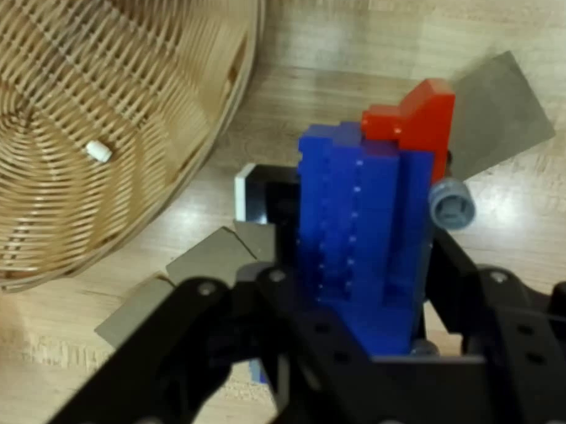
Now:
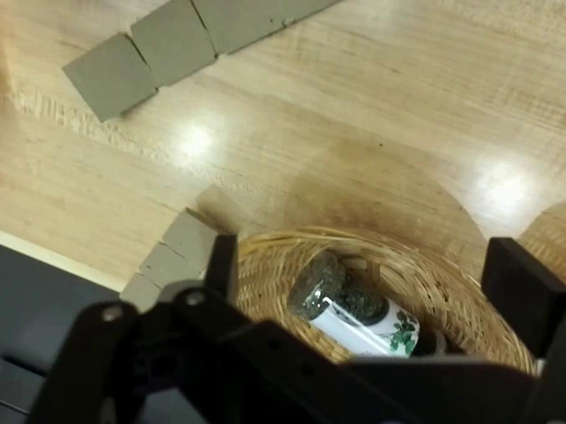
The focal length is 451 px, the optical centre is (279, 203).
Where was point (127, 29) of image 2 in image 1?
[160, 270]
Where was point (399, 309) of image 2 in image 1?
out of view
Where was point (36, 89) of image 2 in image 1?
[59, 340]
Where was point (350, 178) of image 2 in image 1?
hidden
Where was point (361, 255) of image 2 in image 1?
out of view
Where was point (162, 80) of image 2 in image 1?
hidden
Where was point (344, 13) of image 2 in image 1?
hidden
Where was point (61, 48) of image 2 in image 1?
[84, 297]
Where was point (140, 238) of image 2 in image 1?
out of view
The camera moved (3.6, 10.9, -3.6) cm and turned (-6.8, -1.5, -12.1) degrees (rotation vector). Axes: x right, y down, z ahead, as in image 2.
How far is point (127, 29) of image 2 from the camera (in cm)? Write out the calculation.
Match in image 1: (160, 270)
Lens distortion: small
Without the rotation = (160, 270) rotated by (6.8, 1.5, 12.1) degrees = (168, 191)
Parallax in y = 191 − 29 = 162 px
Pixels from centre = 191 − 203 = -12 px
Depth = (focal length × move down − pixels from centre × move ahead) / parallax = (451 × 10.9 − (-12) × (-3.6)) / 162 = (4915.9 − 43.2) / 162 = 4872.7 / 162 = 30.1 cm
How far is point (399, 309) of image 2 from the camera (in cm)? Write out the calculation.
Match in image 1: out of view, so can't triangulate
Estimated depth ≈ 31.5 cm
